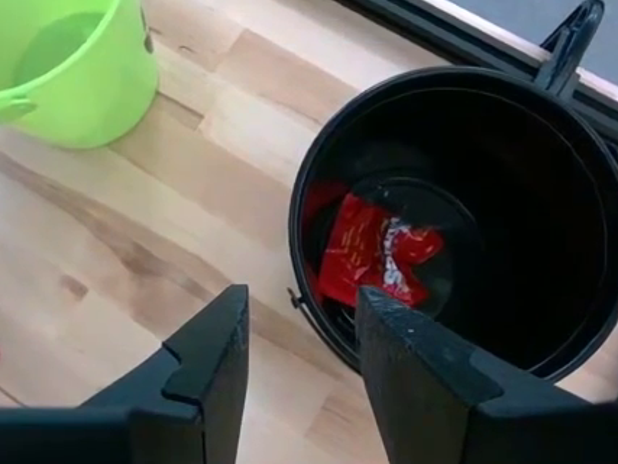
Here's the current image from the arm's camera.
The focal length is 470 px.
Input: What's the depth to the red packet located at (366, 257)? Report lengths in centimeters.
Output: approximately 29.5 centimeters
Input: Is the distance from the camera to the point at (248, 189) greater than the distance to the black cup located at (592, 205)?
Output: yes
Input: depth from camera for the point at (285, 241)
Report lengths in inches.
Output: approximately 12.6 inches
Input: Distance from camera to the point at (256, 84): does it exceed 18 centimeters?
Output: yes
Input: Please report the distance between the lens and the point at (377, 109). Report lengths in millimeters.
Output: approximately 228 millimeters
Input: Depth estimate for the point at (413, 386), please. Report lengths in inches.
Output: approximately 3.0 inches
